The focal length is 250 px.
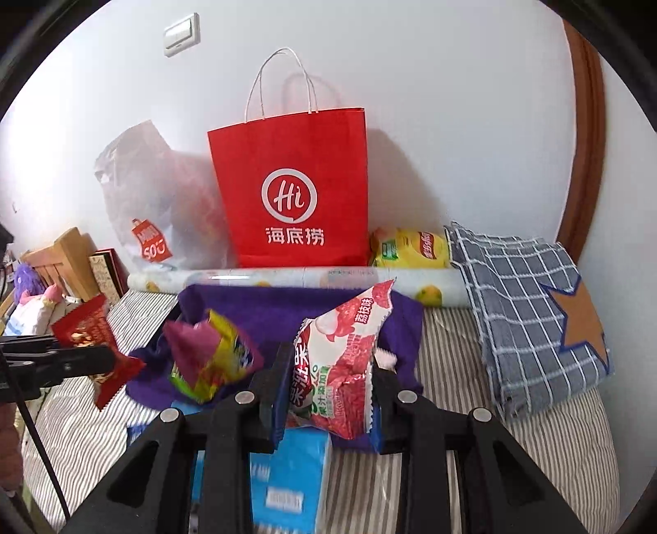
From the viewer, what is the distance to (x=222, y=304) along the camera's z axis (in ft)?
1.253

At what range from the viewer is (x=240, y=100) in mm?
343

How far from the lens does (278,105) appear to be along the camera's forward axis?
34.7 centimetres

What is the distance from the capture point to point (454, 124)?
320mm

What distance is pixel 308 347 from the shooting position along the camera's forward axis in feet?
0.321

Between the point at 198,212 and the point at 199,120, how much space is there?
0.192m

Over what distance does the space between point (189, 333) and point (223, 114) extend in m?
0.395

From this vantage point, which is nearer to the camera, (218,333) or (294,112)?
(218,333)

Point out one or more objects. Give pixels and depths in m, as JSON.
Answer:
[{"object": "white MINISO plastic bag", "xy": [164, 205], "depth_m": 0.339}, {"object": "blue box", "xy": [287, 481], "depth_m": 0.139}, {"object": "lemon-print roll", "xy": [328, 277], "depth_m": 0.360}, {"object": "yellow-and-magenta packet", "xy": [214, 357], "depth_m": 0.212}, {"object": "pink-and-white lychee snack packet", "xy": [340, 362], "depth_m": 0.087}, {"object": "purple cloth", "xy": [287, 304], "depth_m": 0.368}]

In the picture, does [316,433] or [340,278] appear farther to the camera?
[340,278]

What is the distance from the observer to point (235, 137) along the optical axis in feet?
0.962

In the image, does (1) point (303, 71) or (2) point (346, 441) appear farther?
(1) point (303, 71)

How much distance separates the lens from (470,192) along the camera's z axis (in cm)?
38.9

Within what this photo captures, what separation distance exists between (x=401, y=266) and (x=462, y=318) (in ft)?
0.415

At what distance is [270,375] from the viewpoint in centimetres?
9.1

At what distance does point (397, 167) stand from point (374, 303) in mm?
378

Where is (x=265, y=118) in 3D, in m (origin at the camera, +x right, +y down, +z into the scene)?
(-0.077, -0.219, 0.274)

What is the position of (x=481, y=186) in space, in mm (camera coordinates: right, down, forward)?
(290, -183, 377)
